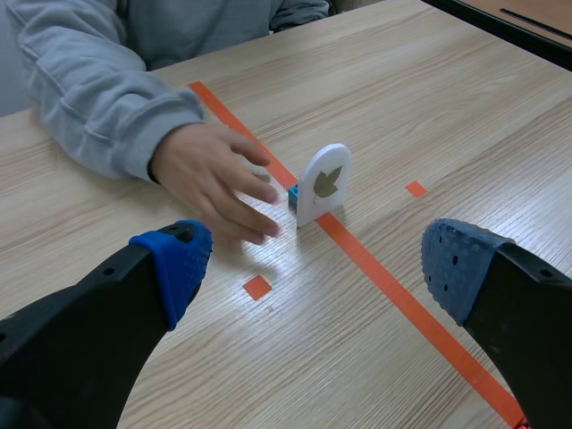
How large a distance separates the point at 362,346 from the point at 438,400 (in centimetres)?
7.1

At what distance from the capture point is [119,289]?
0.081 meters

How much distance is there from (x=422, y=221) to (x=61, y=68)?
0.412 metres

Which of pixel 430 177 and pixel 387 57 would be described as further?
pixel 387 57

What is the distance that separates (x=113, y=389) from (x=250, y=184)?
0.233 m

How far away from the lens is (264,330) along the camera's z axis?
30.6 centimetres

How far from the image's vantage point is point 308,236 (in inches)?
14.28

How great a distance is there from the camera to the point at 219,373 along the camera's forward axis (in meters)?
0.285

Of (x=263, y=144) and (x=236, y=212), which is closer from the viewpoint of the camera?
(x=236, y=212)

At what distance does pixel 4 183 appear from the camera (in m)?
0.387

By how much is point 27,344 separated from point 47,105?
407 millimetres

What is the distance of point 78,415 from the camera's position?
0.238ft

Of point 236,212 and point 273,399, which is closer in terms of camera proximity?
point 273,399

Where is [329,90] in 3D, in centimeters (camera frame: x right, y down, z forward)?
(5.8, -18.8, 50.5)

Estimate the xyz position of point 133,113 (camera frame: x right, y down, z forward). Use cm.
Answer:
(-14.8, -10.3, 33.2)

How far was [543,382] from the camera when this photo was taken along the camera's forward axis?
0.080m

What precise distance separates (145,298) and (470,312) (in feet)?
0.299

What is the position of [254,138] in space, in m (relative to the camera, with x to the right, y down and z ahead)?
(-0.044, -0.104, 0.443)

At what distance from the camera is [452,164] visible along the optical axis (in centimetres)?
43.0

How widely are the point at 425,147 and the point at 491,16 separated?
0.413m

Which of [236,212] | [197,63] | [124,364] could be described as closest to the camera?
[124,364]

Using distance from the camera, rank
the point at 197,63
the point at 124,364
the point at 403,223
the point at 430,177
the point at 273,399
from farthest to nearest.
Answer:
the point at 197,63 > the point at 430,177 > the point at 403,223 > the point at 273,399 > the point at 124,364

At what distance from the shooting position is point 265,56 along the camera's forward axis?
0.548 meters
